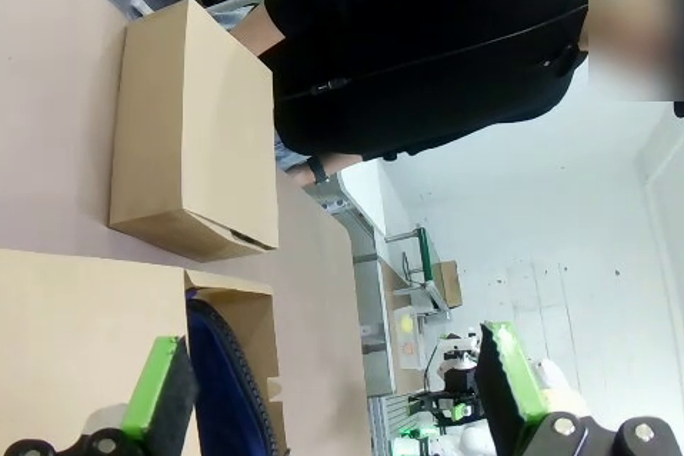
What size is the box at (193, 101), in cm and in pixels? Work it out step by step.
Actual size ≈ 27.8 cm
Opposite edges: (193, 2), (193, 258)
Apparent size = 258 − 2 = 256 px
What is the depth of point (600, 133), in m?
3.43
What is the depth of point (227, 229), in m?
0.51
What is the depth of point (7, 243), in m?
0.34
